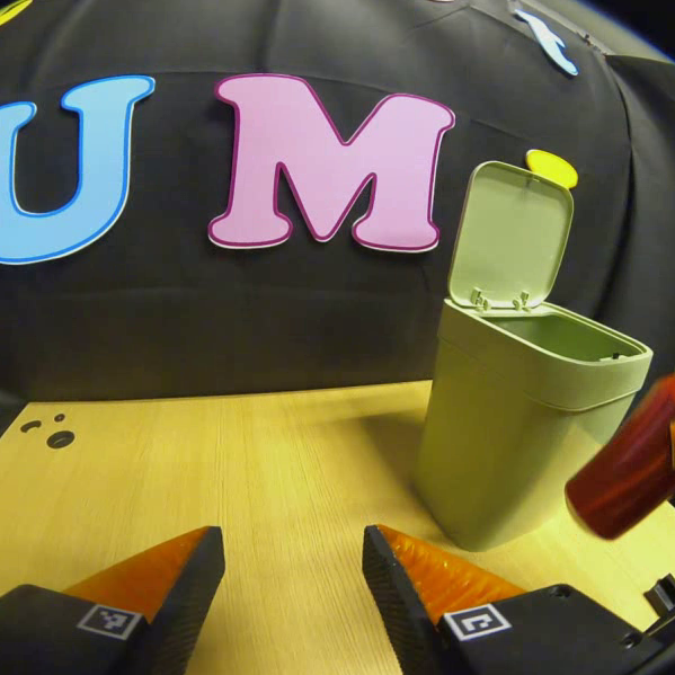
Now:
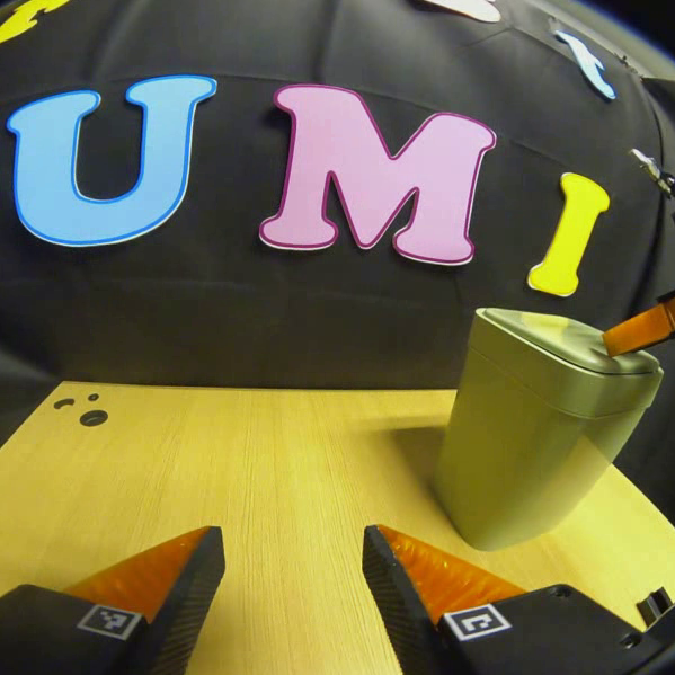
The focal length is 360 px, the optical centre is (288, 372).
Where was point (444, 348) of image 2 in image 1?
[414, 341]
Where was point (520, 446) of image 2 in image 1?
[503, 443]
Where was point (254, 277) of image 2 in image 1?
[207, 281]
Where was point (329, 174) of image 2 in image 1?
[278, 165]
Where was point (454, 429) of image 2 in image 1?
[432, 426]
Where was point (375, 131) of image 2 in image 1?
[325, 117]
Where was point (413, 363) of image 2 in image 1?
[383, 357]
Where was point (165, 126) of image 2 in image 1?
[101, 130]
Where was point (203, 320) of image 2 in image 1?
[159, 329]
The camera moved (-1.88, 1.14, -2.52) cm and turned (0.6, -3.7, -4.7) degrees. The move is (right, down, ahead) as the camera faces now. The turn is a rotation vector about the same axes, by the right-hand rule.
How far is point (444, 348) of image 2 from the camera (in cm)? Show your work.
Same point in image 1: (414, 341)
Lens distortion: too large to triangulate
Estimated depth ≈ 61.3 cm
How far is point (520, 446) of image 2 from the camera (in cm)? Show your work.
Same point in image 1: (503, 443)
Lens distortion: too large to triangulate
Estimated depth ≈ 29.6 cm
